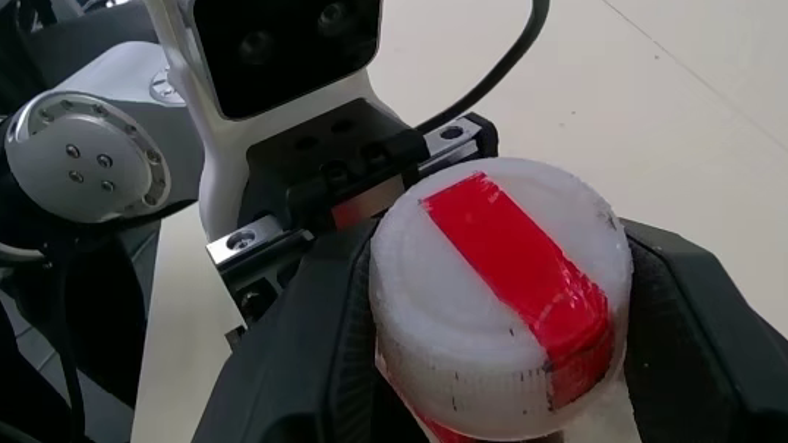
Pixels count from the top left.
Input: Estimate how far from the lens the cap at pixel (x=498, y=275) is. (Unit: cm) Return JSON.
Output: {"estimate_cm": 8.0}
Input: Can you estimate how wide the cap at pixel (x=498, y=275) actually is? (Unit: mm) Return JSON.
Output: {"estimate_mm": 35}
